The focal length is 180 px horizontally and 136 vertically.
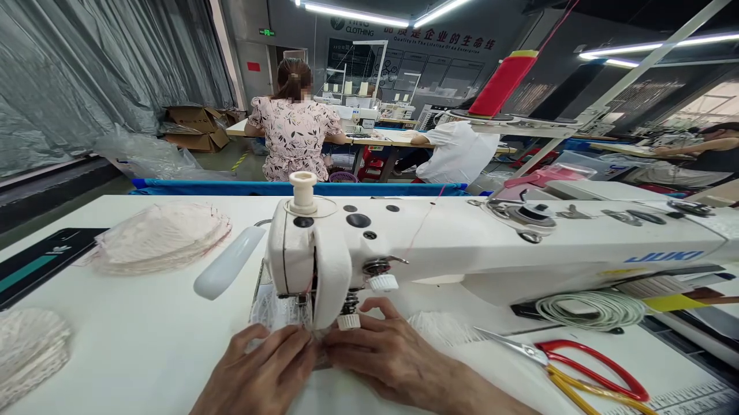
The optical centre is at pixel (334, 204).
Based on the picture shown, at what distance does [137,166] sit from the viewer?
1004mm

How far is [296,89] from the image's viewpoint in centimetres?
76.8

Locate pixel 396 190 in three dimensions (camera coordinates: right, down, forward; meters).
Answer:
(0.225, -0.070, 0.660)

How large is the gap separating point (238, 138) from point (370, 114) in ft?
8.431

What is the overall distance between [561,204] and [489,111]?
0.917ft

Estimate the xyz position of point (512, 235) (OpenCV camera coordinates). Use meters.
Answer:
(0.131, 0.030, 0.133)

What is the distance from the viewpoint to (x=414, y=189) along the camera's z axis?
2.239ft

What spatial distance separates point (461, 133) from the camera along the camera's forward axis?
1.048m

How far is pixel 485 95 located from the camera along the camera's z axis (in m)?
0.308

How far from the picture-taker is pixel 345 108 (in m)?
1.193

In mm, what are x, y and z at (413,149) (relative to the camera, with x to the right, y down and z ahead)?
(673, -631, 1537)

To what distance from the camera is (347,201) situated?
5.78 inches

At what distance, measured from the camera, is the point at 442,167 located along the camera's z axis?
1216 mm

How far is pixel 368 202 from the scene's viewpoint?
149 mm
